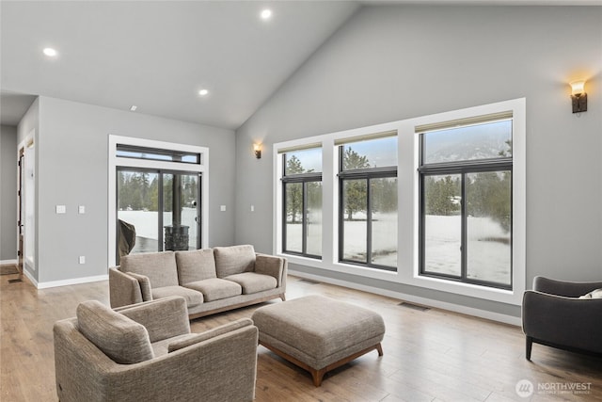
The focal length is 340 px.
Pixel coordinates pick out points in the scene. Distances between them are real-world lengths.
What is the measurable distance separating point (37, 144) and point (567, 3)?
281 inches

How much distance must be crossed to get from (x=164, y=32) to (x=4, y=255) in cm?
627

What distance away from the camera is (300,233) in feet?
21.4

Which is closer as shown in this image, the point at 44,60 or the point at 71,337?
the point at 71,337

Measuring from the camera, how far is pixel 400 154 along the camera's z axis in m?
4.83

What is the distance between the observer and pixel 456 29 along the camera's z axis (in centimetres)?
429

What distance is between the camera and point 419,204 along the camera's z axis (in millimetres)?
4742

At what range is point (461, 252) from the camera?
440 cm

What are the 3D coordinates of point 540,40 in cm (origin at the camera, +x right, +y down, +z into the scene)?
(257, -173, 367)

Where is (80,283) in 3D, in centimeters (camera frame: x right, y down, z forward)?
(-362, 136, 560)

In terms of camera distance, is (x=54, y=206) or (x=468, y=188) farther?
(x=54, y=206)

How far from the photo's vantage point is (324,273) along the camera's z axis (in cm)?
587

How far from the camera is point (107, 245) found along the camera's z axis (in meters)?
5.93

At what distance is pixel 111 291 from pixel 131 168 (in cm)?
315

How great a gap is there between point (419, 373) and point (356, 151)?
360cm

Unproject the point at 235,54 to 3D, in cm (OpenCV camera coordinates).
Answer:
(-106, -237, 551)

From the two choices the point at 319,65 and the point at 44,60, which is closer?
the point at 44,60

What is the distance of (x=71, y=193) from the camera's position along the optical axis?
219 inches

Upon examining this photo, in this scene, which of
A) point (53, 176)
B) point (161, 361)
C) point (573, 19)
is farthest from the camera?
point (53, 176)

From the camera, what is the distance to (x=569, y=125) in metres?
3.47

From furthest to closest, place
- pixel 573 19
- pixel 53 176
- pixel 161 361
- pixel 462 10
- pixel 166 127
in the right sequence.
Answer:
pixel 166 127, pixel 53 176, pixel 462 10, pixel 573 19, pixel 161 361

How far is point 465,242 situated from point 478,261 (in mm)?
271

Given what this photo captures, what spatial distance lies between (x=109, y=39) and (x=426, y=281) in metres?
5.35
